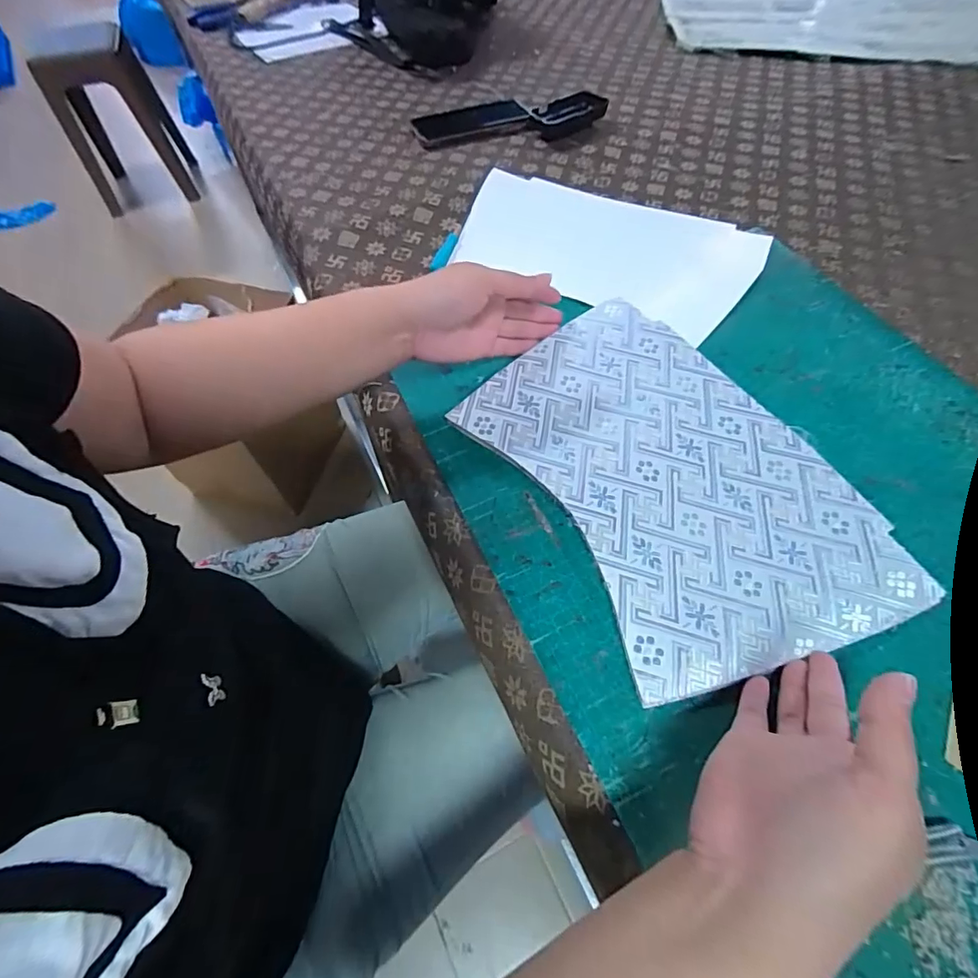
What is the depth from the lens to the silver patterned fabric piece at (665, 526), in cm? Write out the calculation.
Edge pixels: (575, 318), (805, 657)
Physical size across the line of sight ≈ 31.0 cm
Apparent size = √((805 − 575)² + (657 − 318)²) = 410 px
Focal length ≈ 500 px
Distance = focal length × physical size ÷ apparent size = 500 × 31.0 ÷ 410 = 37.8 cm
